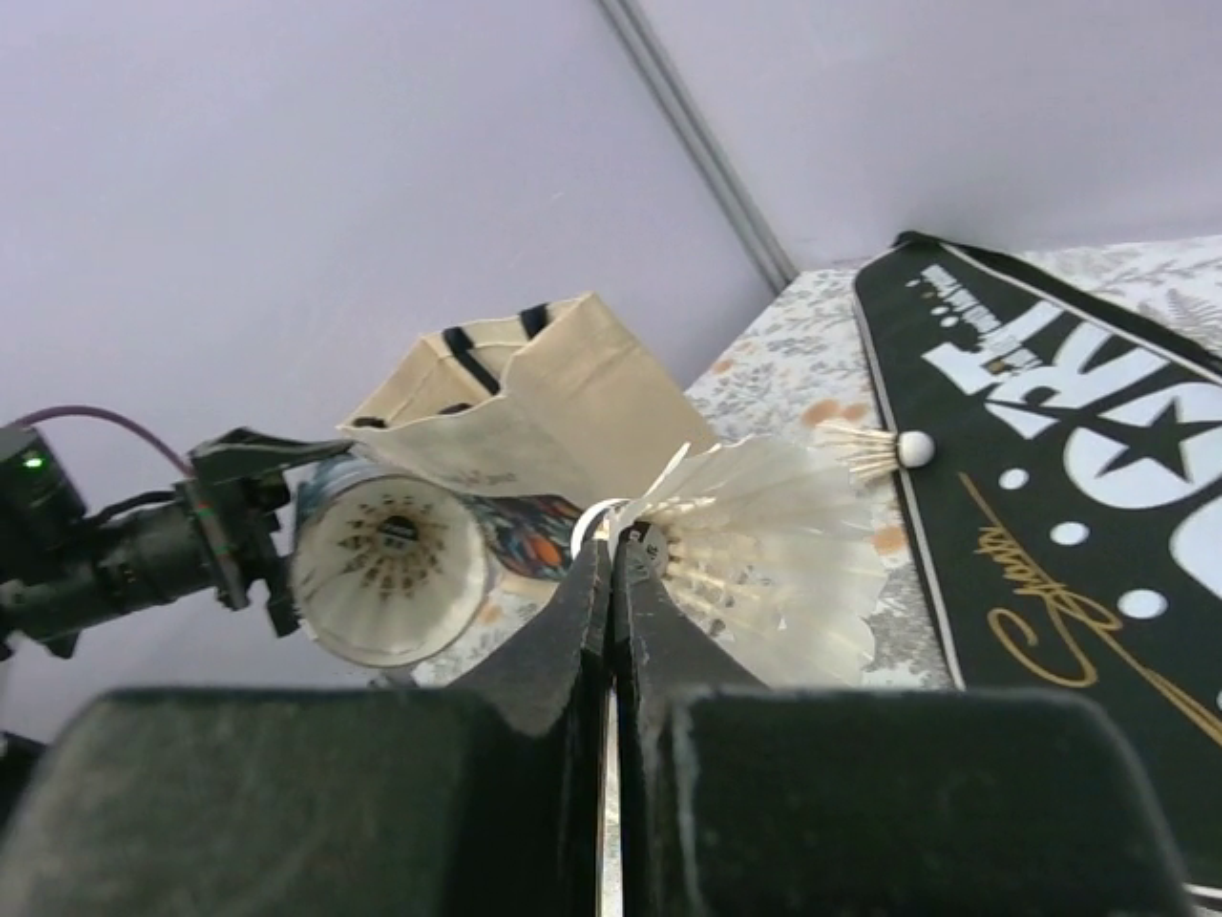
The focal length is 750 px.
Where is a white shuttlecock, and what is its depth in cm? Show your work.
Location: (871, 453)
Edge pixels: (870, 479), (876, 430)
Span in the image = sqrt((876 - 870)^2 + (479 - 430)^2) = 49 px
Physical span ≈ 3.8 cm
Distance = focal length * physical span / span in the image = 750 * 3.8 / 49 = 58.2 cm
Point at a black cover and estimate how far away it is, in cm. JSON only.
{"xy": [1062, 514], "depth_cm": 45.8}
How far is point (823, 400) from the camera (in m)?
0.73
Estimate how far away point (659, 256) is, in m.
0.96
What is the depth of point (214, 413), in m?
0.76
